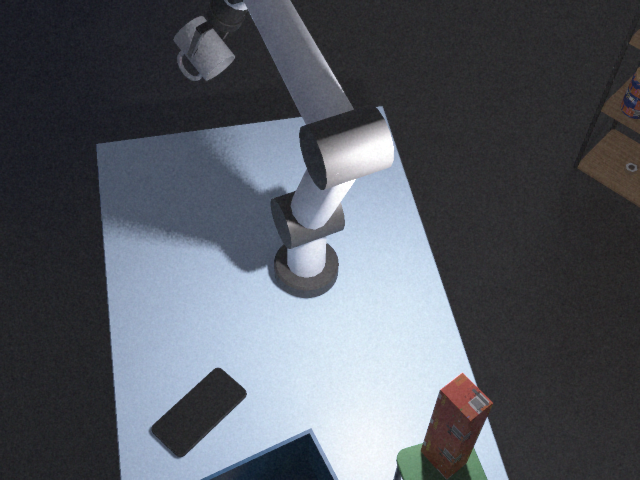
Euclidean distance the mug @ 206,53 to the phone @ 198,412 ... 0.7 m.
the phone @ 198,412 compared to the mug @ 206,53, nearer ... The phone.
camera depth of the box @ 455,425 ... 1.0 m.
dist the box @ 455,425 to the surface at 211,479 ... 0.4 m.
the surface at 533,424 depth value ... 2.1 m.
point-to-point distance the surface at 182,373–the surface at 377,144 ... 0.6 m.
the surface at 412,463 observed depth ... 1.1 m.
